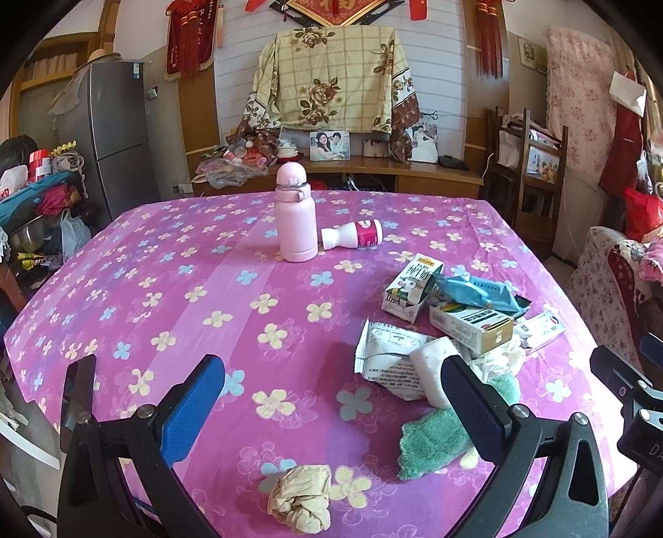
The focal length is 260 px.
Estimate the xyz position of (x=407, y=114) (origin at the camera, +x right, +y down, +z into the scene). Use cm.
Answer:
(44.4, -98.1, 118.6)

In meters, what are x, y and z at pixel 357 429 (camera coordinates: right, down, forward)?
(0.025, 0.136, 0.209)

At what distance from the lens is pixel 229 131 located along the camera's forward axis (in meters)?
1.477

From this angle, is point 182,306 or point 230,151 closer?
point 182,306

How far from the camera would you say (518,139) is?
0.987 m

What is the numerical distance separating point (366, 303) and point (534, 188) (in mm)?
1475

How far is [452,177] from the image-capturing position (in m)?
1.277

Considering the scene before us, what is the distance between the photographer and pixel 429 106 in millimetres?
1284

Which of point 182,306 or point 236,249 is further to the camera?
point 236,249

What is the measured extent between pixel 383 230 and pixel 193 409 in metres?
0.518

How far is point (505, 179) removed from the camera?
3.818ft

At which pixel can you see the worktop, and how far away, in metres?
(174, 289), 0.389 metres

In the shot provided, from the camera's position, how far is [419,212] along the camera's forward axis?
62.8cm

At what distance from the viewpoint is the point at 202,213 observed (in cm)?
70.1

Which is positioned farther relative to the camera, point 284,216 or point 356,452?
point 284,216

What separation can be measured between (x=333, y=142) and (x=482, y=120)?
1.062 m

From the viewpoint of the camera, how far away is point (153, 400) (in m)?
0.221

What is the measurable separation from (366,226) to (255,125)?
131.5 cm
